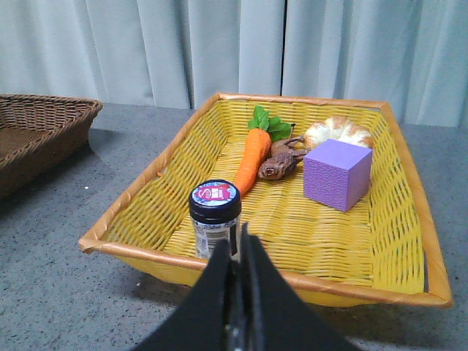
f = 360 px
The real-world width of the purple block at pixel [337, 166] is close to 8.6 cm.
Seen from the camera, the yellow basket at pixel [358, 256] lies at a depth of 36.5 cm.
